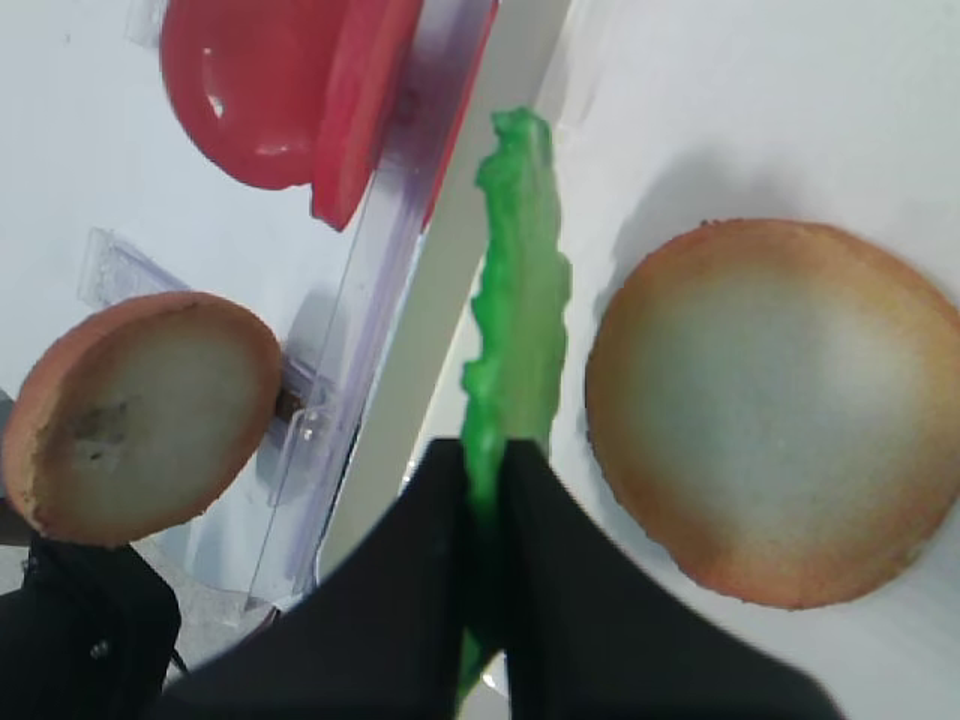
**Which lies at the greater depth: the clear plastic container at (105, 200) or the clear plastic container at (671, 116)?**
clear plastic container at (105, 200)

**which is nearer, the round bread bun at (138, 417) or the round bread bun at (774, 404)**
round bread bun at (774, 404)

